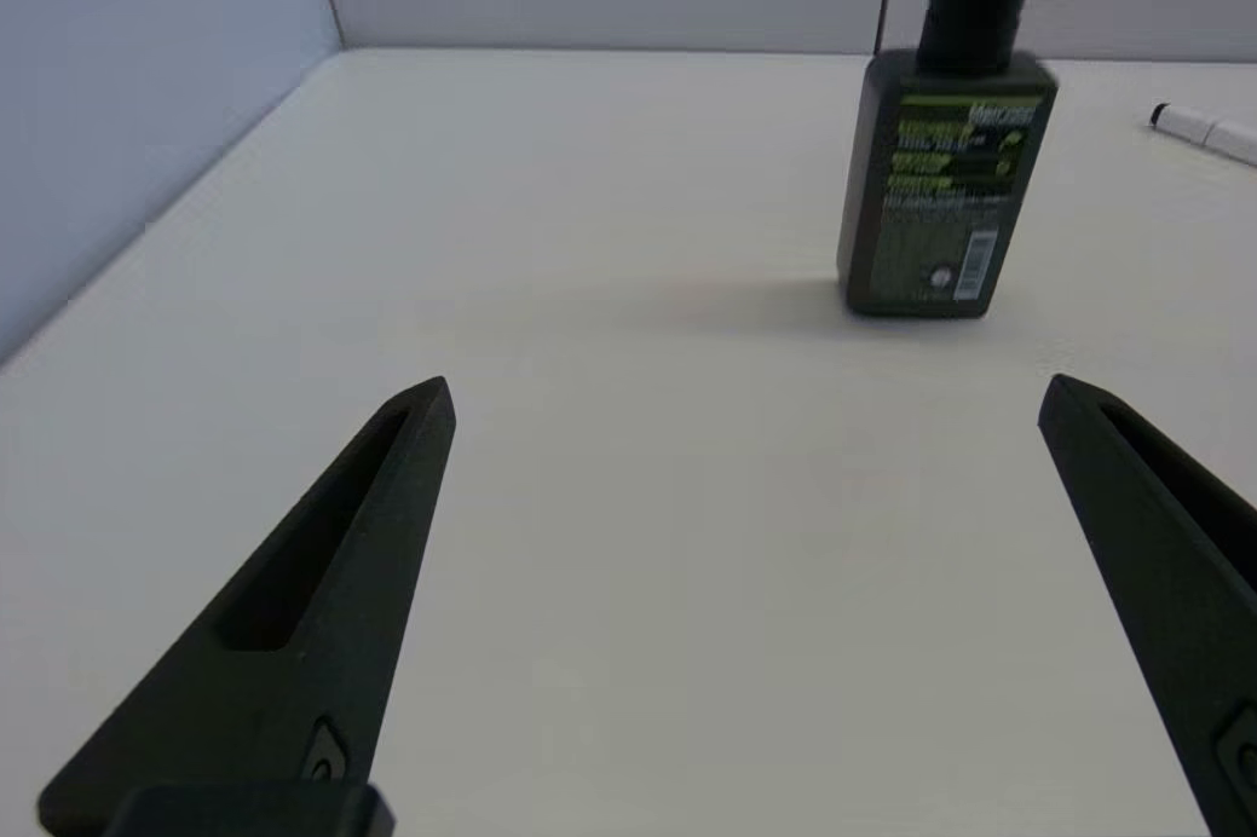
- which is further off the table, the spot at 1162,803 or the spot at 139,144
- the spot at 139,144
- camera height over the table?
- 19.7 cm
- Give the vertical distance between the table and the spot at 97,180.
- 2.7 cm
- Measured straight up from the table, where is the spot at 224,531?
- 0.0 cm
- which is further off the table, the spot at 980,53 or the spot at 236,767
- the spot at 236,767
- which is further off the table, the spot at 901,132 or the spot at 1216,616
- the spot at 1216,616
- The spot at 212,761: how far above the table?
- 13.5 cm
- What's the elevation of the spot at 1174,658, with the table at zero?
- 11.8 cm
